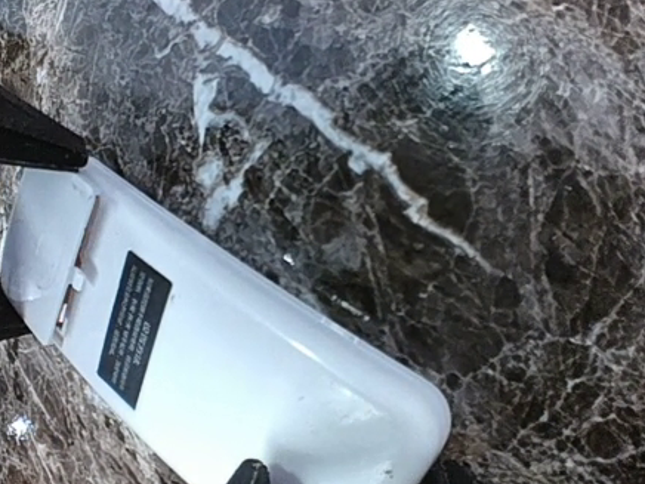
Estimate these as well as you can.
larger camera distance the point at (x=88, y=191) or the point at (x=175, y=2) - the point at (x=175, y=2)
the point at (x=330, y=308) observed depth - 11 centimeters
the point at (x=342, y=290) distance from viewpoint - 11 centimeters
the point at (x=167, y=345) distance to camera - 11 centimeters
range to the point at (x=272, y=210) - 12 centimeters
